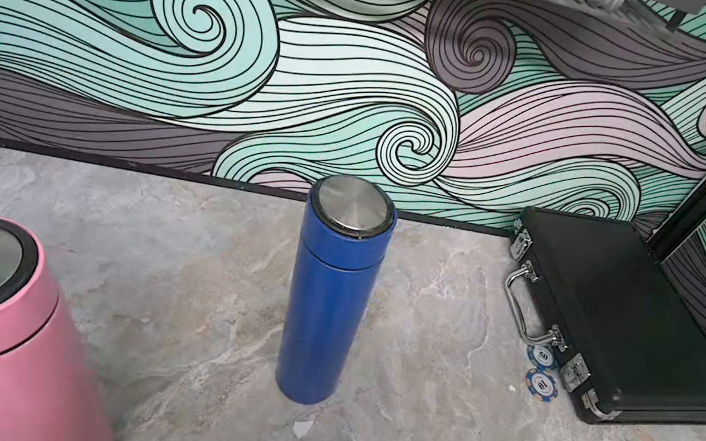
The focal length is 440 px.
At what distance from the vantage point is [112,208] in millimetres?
555

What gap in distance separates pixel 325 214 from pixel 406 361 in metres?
0.261

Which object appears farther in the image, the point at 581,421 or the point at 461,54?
the point at 461,54

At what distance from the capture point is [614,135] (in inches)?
24.65

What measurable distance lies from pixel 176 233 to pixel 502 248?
18.23 inches

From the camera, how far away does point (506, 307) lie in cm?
57.7

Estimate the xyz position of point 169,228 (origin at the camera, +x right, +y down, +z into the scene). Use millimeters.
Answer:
(-221, 12, 552)

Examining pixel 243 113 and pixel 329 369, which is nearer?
pixel 329 369

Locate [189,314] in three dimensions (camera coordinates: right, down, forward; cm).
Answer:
(-17.3, 9.6, 47.6)

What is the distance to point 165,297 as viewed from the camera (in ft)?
1.587

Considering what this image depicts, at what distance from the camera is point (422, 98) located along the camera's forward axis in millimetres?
598

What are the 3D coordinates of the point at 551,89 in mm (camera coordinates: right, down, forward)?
(272, -164, 585)

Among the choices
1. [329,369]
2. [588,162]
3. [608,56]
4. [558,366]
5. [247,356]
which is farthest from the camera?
[588,162]

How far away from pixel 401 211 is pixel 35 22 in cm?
50.2

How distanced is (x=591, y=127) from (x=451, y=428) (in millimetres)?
449

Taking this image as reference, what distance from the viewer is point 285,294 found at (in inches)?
20.31

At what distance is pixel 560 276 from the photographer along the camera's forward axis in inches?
21.74

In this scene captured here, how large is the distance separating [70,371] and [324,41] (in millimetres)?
427

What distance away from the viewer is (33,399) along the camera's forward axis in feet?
0.821

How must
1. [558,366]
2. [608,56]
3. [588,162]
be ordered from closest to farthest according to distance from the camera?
1. [558,366]
2. [608,56]
3. [588,162]

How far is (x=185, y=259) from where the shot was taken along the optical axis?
52.4cm

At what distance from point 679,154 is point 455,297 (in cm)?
42.1

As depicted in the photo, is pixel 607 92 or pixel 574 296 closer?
pixel 574 296
